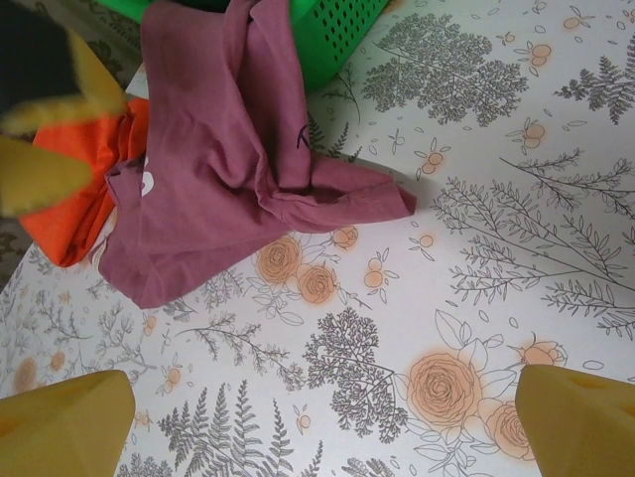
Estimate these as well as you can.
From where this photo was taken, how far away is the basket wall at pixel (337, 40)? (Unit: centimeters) 29.7 cm.
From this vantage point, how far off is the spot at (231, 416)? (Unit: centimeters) 27.6 cm.
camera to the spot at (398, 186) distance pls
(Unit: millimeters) 255 mm.
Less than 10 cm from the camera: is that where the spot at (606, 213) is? Nope.
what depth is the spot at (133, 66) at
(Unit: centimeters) 55.4 cm.
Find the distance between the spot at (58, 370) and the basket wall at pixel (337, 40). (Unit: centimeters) 40.7 cm.
